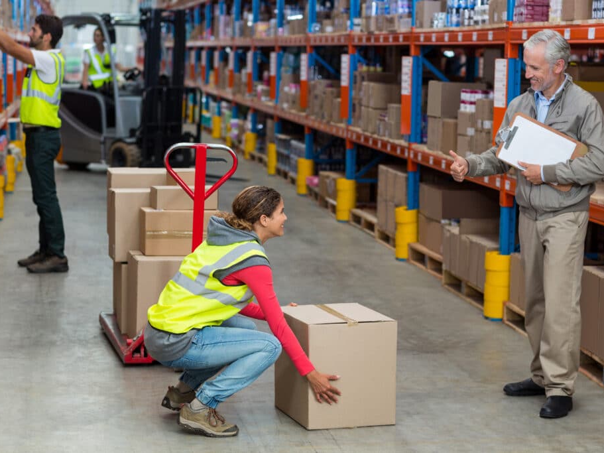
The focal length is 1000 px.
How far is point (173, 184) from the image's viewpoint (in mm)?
5987

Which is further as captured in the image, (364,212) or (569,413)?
(364,212)

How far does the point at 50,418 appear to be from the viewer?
4.74m

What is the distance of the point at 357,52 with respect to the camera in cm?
1123

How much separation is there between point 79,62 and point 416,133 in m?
29.9

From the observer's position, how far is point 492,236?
7.64 m

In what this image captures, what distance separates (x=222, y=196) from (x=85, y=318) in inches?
235

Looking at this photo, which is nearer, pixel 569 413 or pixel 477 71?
pixel 569 413

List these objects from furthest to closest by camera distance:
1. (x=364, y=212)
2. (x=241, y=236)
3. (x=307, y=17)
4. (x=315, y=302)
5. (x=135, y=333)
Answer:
(x=307, y=17)
(x=364, y=212)
(x=315, y=302)
(x=135, y=333)
(x=241, y=236)

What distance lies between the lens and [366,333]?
14.9 feet

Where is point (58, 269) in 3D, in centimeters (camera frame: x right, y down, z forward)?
(-198, 35, 812)

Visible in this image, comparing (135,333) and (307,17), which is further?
(307,17)

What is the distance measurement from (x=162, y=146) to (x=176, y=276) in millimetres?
9467

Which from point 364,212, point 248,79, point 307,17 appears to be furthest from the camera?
point 248,79

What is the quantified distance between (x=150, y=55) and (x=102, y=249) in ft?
18.1

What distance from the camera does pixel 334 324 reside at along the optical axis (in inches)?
177

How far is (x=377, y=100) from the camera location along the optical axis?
9.99 m

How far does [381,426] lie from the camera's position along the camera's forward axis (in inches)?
186

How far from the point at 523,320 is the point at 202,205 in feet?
8.82

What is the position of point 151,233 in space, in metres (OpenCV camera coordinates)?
(-0.84, 0.04, 5.57)

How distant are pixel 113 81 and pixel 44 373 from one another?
957 centimetres

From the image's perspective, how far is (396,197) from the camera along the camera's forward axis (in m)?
9.29

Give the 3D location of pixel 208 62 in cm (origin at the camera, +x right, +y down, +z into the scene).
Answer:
(-225, -396, 2405)
